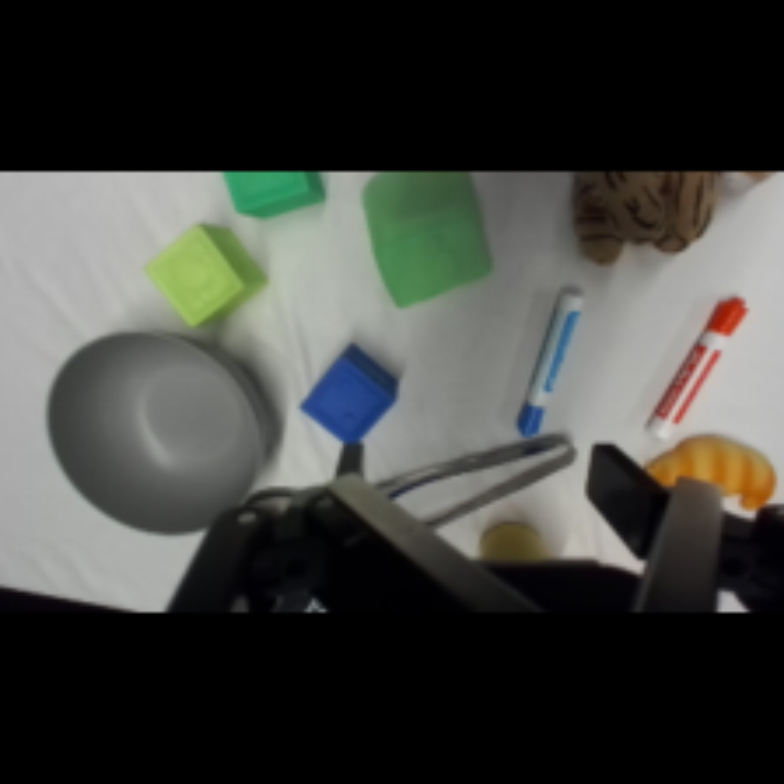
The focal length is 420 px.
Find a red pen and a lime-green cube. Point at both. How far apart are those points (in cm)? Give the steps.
Red pen: at (698, 362), depth ≈ 33.2 cm
Lime-green cube: at (204, 274), depth ≈ 30.9 cm
Difference in the image plane ≈ 38.2 cm
Depth difference = 33.2 - 30.9 = 2.3 cm
Distance = √(difference in the image plane² + depth difference²) = √(38.2² + 2.3²) = 38.3 cm
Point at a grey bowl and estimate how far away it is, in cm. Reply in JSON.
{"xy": [159, 428], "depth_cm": 38.9}
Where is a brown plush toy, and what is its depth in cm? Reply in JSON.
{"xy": [645, 211], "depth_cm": 27.5}
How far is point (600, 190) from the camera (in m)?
0.28
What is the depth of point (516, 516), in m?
0.40
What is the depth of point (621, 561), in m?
0.40
